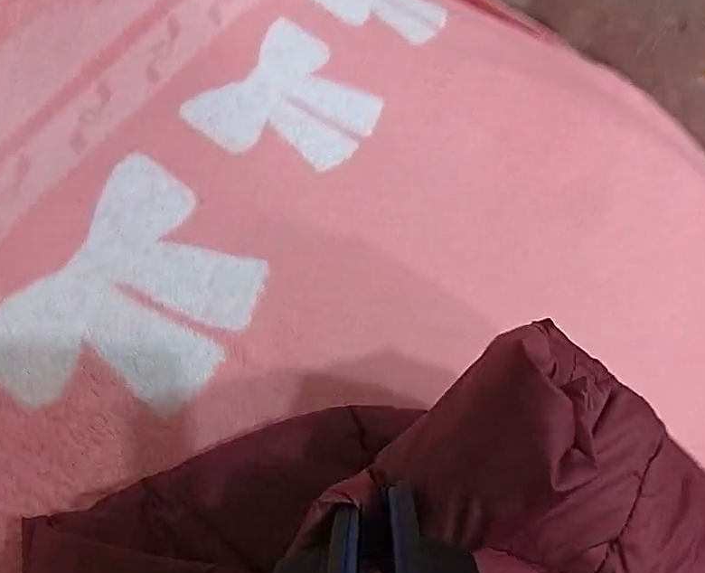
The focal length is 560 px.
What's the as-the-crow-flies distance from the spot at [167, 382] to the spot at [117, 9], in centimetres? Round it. ~21 cm
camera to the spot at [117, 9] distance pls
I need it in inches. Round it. ~10 in
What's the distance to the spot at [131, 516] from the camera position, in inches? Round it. ~6 in
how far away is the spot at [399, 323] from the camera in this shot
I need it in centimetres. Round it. ~25 cm
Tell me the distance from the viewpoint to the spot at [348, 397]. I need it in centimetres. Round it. ~22 cm
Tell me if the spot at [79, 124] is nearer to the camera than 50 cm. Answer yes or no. Yes
